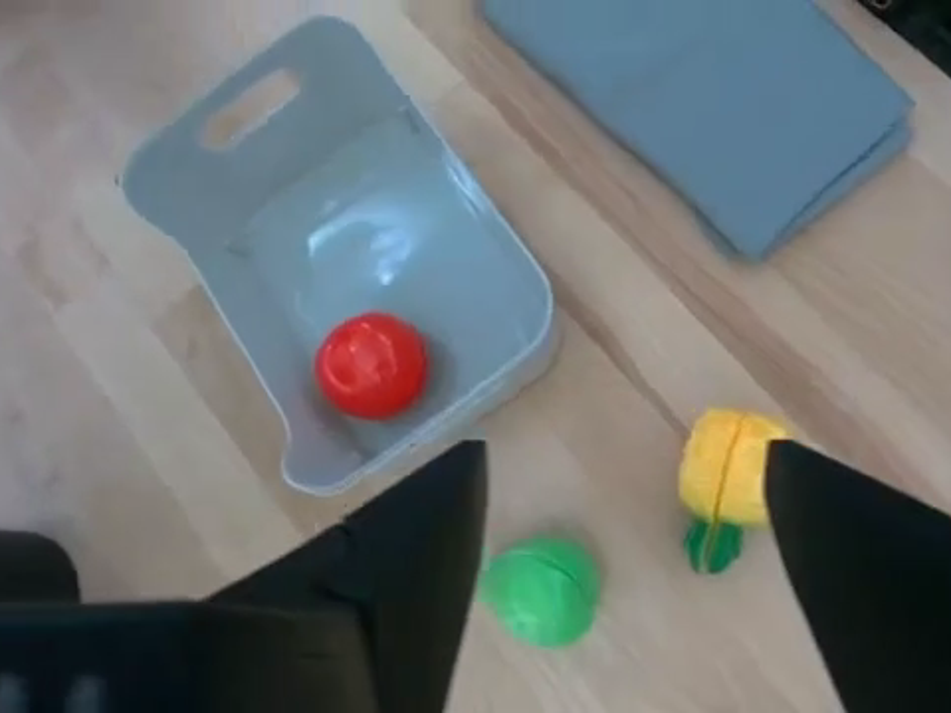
1. Scanning this photo from top to bottom, which do you reach first, the green toy fruit seen at column 539, row 581 or the red fruit seen at column 373, row 355?
the red fruit
2. From the camera's view, which side of the red fruit seen at column 373, row 355 should you push, left or right, to slide it away from the green toy fruit seen at column 539, row 581?
right
3. Which side of the red fruit seen at column 373, row 355 needs a block so the green toy fruit seen at column 539, row 581 can't slide sideways into it, left or right, from the camera's view?
right
